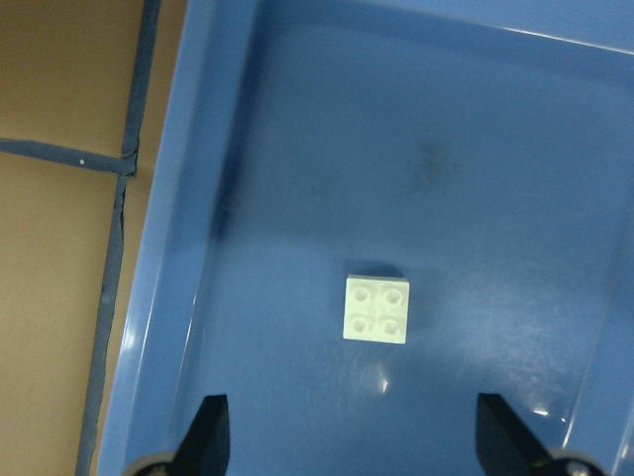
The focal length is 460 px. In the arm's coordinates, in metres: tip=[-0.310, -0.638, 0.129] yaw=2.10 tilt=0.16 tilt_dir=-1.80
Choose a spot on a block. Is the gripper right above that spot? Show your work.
Block: at (374, 312)
Spot straight below the gripper: (363, 342)
Gap right in the picture ≈ 0.007 m
Gap up in the picture ≈ 0.017 m
Picture right, in the arm's axes = (cos(yaw), sin(yaw)) = (cos(2.10), sin(2.10)) = (-0.505, 0.863)
Picture up, in the arm's axes = (-sin(yaw), cos(yaw)) = (-0.863, -0.505)
Move = gap right × picture right + gap up × picture up = 0.007 × (-0.505, 0.863) + 0.017 × (-0.863, -0.505) = (-0.018, -0.003) m
Target = tip + move = (-0.310, -0.638) + (-0.018, -0.003) = (-0.328, -0.641) m
Length of the move = √((-0.018)² + (-0.003)²) = 0.018 m
Lined up (within 0.02 m)? 0.018 < 0.02, so yes
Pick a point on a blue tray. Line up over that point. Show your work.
Blue tray: at (408, 141)
Spot straight below the gripper: (363, 342)
Gap right in the picture ≈ 0.028 m
Gap up in the picture ≈ 0.113 m
Picture right, in the arm's axes = (cos(yaw), sin(yaw)) = (cos(2.10), sin(2.10)) = (-0.505, 0.863)
Picture up, in the arm's axes = (-sin(yaw), cos(yaw)) = (-0.863, -0.505)
Move = gap right × picture right + gap up × picture up = 0.028 × (-0.505, 0.863) + 0.113 × (-0.863, -0.505) = (-0.112, -0.033) m
Target = tip + move = (-0.310, -0.638) + (-0.112, -0.033) = (-0.422, -0.671) m
Length of the move = √((-0.112)² + (-0.033)²) = 0.117 m
Lined up before moving (within 0.02 m)? 0.117 ≥ 0.02, so no
